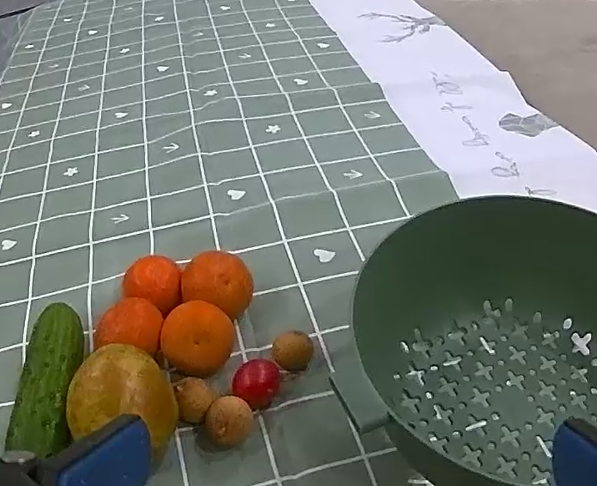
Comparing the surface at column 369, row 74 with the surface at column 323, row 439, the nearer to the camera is the surface at column 323, row 439.
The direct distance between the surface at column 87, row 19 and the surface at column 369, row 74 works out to 50.1 cm.
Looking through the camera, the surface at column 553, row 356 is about 37.1 cm away.
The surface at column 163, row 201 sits 52.0 cm from the camera.
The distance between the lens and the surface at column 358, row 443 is 33.5 cm.
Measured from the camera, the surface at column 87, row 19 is 90.7 cm away.
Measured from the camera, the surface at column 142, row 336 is 36.6 cm away.
